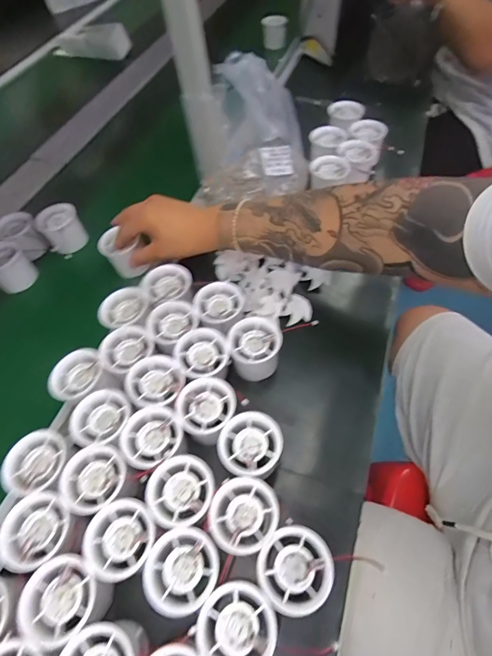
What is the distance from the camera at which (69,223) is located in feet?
1.787

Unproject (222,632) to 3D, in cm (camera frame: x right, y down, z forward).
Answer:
(-1.7, 22.7, 27.5)

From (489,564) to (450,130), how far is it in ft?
3.363

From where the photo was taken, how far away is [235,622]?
0.277 metres

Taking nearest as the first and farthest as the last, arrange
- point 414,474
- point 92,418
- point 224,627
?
point 224,627
point 92,418
point 414,474

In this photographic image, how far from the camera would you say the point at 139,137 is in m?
1.733

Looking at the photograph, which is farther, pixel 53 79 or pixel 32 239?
pixel 53 79

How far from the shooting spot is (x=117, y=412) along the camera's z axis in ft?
1.204

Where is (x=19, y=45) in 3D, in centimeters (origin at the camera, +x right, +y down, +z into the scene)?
(-88.1, -109.8, 143.4)

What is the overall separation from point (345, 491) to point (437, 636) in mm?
166

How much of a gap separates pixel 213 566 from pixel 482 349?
0.539 meters

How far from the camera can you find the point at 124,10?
0.884 meters

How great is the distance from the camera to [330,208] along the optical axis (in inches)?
14.44

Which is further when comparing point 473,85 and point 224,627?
point 473,85

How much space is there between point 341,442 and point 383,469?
0.363 meters

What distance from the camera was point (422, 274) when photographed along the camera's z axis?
349mm

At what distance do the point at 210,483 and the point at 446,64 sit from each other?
1114 millimetres

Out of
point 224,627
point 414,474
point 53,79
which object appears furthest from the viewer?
point 53,79

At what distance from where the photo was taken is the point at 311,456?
382 millimetres

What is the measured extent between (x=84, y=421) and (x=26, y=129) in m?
1.054

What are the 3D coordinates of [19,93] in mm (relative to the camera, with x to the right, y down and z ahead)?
(-611, -633, 996)

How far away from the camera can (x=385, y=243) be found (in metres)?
0.350
